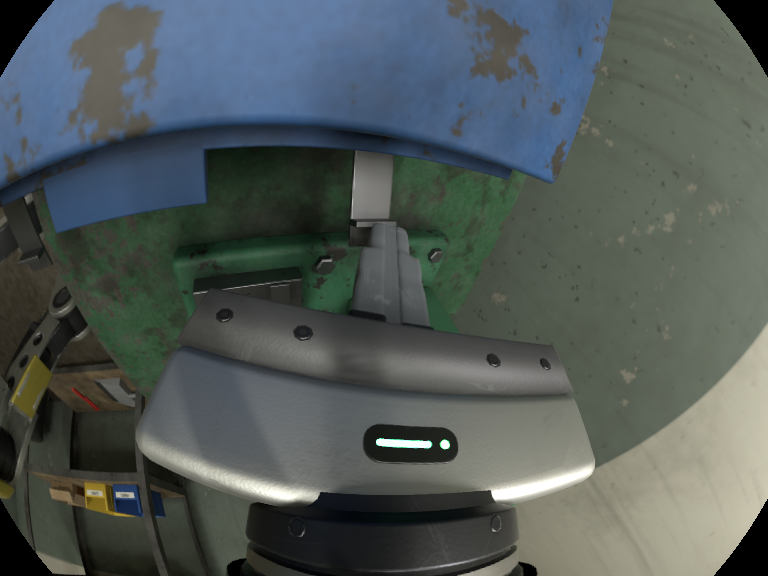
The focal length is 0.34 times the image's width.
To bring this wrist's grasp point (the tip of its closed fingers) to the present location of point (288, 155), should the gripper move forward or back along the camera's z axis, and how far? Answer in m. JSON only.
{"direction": "forward", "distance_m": 0.042}

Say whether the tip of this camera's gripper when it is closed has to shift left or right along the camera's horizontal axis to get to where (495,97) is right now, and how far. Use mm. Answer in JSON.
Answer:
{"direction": "right", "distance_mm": 38}

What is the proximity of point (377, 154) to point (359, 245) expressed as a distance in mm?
55

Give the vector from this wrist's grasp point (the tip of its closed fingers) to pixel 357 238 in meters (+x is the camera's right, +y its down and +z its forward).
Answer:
(-0.017, -0.002, 0.003)

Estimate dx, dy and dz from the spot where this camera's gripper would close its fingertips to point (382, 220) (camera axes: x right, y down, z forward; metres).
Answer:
(-0.002, -0.011, -0.002)

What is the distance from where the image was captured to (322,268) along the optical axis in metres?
0.242

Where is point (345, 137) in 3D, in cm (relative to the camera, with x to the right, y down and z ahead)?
(-1.3, -5.2, 8.1)

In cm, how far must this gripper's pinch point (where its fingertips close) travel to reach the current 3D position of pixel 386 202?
2.4

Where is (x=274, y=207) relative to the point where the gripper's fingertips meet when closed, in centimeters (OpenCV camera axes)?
(-10.0, -4.5, 6.7)

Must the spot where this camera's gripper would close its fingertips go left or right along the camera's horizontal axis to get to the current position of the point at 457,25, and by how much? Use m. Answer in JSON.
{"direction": "right", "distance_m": 0.020}

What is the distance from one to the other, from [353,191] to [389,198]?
0.078ft

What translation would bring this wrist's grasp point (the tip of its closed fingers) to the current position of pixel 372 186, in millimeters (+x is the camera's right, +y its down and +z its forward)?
(-8, -31, -5)

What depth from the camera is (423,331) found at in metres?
0.069

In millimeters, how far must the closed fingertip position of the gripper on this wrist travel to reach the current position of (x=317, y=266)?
109

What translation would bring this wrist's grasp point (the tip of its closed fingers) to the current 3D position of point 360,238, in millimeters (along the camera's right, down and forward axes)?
(-15, -2, 4)

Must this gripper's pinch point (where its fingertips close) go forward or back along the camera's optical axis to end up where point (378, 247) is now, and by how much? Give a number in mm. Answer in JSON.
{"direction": "back", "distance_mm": 29}

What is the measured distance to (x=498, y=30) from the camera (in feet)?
0.168

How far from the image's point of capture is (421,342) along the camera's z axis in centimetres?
6.6

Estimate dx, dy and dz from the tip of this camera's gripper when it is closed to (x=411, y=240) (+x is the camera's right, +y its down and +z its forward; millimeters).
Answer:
(29, -25, 136)
